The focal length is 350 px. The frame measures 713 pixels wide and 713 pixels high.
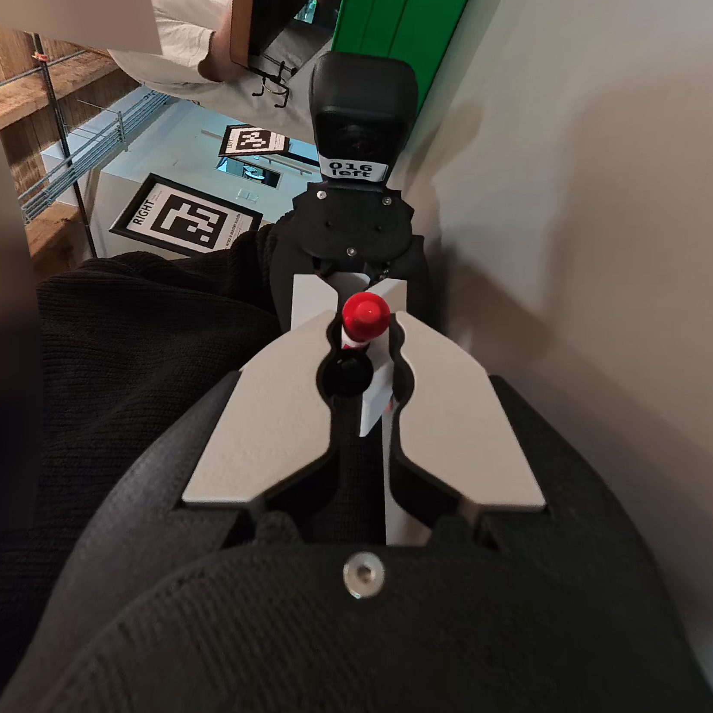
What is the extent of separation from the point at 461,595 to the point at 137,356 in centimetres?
34.5

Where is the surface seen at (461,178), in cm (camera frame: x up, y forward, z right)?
(12.1, 22.5, 7.2)

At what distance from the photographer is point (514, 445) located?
0.076 meters

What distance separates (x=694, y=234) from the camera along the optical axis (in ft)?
0.279

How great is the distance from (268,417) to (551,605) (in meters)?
0.061

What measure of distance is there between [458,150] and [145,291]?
12.72 inches

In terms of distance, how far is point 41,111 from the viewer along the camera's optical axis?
10.791 feet

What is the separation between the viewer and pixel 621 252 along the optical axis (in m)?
0.104

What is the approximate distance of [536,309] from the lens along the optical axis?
0.135 metres

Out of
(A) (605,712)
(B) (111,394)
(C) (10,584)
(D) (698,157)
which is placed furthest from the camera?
(B) (111,394)

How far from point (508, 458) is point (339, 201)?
181 millimetres

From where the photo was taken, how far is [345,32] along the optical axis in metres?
0.289

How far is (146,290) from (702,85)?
411mm

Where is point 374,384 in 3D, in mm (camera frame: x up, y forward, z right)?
(-14, 189, 10)

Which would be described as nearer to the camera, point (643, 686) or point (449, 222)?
point (643, 686)

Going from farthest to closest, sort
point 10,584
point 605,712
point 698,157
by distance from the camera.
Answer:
point 10,584 > point 698,157 > point 605,712

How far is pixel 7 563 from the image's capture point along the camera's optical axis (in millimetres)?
213

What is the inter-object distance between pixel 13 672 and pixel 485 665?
26.7 cm

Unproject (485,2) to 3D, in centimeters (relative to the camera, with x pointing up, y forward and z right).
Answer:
(27.1, 24.4, 9.9)

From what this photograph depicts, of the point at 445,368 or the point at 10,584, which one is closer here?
the point at 445,368

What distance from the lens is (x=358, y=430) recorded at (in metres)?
0.191

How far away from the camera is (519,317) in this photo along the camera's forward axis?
0.145 m

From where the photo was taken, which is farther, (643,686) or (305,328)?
(305,328)
